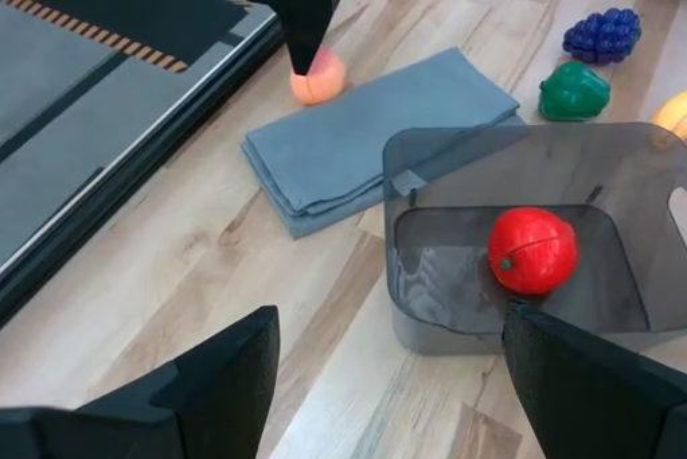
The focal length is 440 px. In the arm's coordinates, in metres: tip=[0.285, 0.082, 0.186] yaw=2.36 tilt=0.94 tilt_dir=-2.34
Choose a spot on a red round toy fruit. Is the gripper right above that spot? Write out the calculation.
Red round toy fruit: pixel (530, 241)
Where the gripper would land: (370, 450)
Gap right in the picture ≈ 0.106 m
Gap up in the picture ≈ 0.115 m
Picture right, in the arm's axes = (cos(yaw), sin(yaw)) = (cos(2.36), sin(2.36)) = (-0.710, 0.704)
Picture up, in the arm's axes = (-sin(yaw), cos(yaw)) = (-0.704, -0.710)
Move = gap right × picture right + gap up × picture up = 0.106 × (-0.710, 0.704) + 0.115 × (-0.704, -0.710) = (-0.156, -0.007) m
New position = tip + move = (0.285, 0.082) + (-0.156, -0.007) = (0.129, 0.075) m
Distance to move = √((-0.156)² + (-0.007)²) = 0.156 m
Lined up (within 0.02 m)? 0.156 ≥ 0.02, so no
